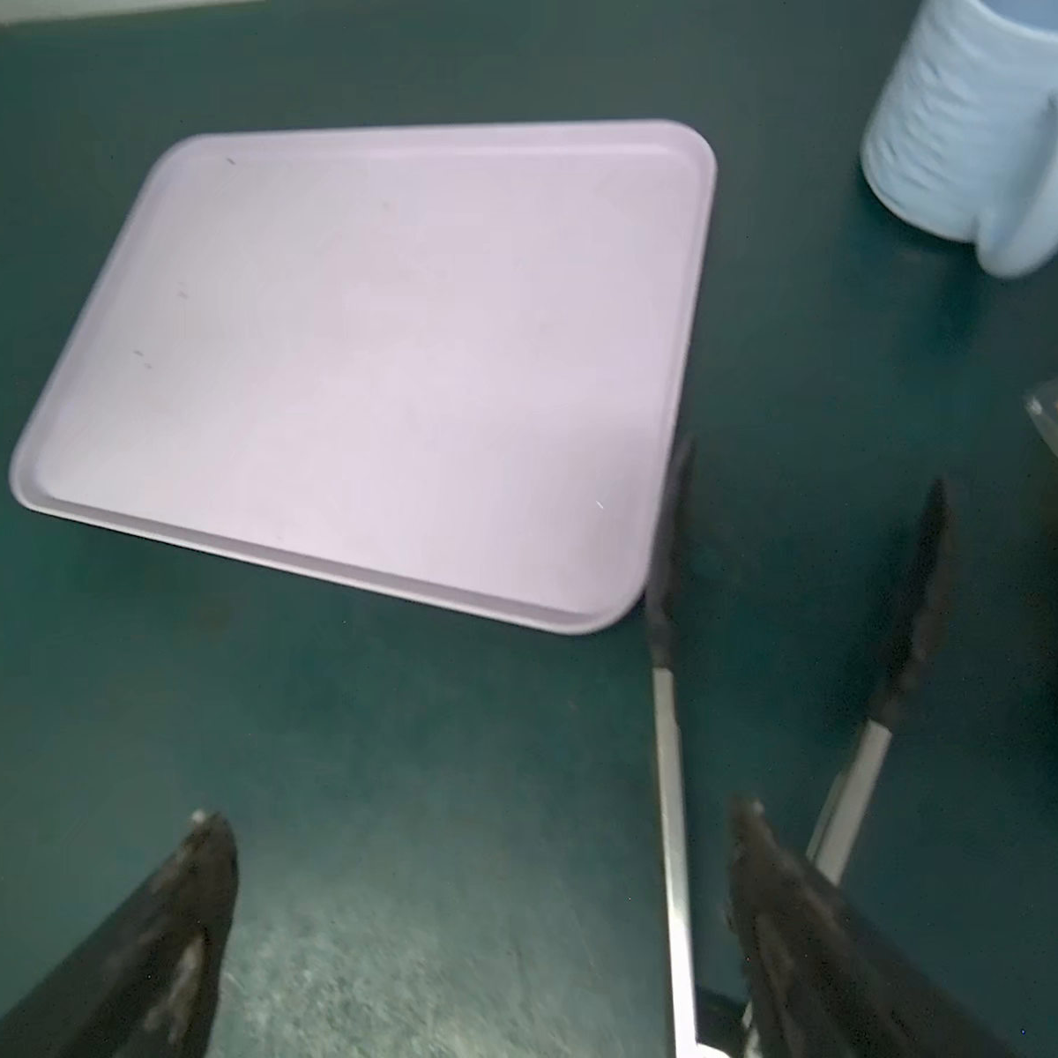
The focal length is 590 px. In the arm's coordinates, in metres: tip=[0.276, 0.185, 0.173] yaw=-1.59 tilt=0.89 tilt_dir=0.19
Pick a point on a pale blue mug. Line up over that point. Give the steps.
Pale blue mug: pixel (1028, 90)
Going straight down, the gripper lands at: (577, 814)
Offset right in the image ≈ 0.192 m
Offset up in the image ≈ 0.243 m
Image right, in the arm's axes = (cos(yaw), sin(yaw)) = (cos(-1.59), sin(-1.59)) = (-0.019, -1.000)
Image up, in the arm's axes = (-sin(yaw), cos(yaw)) = (1.000, -0.019)
Move = offset right × image right + offset up × image up = 0.192 × (-0.019, -1.000) + 0.243 × (1.000, -0.019) = (0.239, -0.197) m
Target = tip + move = (0.276, 0.185) + (0.239, -0.197) = (0.515, -0.012) m
Length of the move = √(0.239² + (-0.197)²) = 0.310 m
Lined up before the move (within 0.02 m)? 0.310 ≥ 0.02, so no
